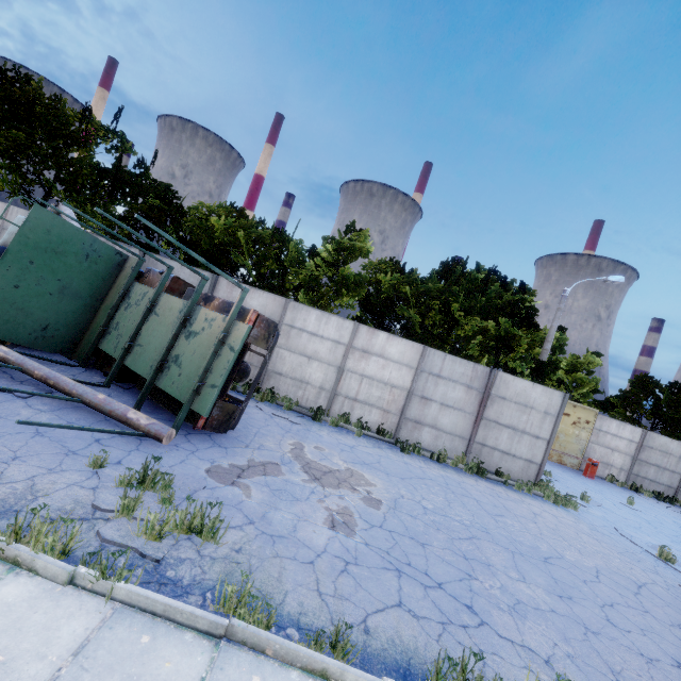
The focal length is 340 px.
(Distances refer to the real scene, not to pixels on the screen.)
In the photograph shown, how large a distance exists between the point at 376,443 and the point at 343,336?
158 inches

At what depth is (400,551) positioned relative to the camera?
552cm

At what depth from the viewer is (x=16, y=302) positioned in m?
8.27

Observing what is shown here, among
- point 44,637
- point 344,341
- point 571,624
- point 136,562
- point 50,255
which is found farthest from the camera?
point 344,341

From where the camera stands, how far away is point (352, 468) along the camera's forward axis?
27.7 ft

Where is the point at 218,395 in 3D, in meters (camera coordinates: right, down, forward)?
(-2.60, 1.17, 7.26)

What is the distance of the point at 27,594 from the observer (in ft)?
9.61

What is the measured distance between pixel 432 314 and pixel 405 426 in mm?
5883

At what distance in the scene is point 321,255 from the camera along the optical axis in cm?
1489

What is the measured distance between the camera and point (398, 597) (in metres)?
4.44

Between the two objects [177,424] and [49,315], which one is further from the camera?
[49,315]

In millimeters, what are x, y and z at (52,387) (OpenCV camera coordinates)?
(-5663, 932, 6699)

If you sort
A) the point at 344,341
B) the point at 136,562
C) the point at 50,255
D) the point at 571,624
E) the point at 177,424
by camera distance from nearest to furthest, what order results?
the point at 136,562, the point at 571,624, the point at 177,424, the point at 50,255, the point at 344,341

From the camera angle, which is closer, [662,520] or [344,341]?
[344,341]

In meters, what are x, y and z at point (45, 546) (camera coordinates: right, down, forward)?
(-2.98, 2.08, 3.44)

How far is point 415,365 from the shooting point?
12.9 m

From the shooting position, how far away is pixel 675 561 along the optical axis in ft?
30.5

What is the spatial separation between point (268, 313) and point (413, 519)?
880 cm

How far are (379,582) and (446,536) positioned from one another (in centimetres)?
253

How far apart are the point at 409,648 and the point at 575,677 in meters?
2.23

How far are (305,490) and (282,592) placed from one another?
8.64 ft

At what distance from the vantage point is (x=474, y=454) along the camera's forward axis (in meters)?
12.8

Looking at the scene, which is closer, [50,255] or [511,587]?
[511,587]
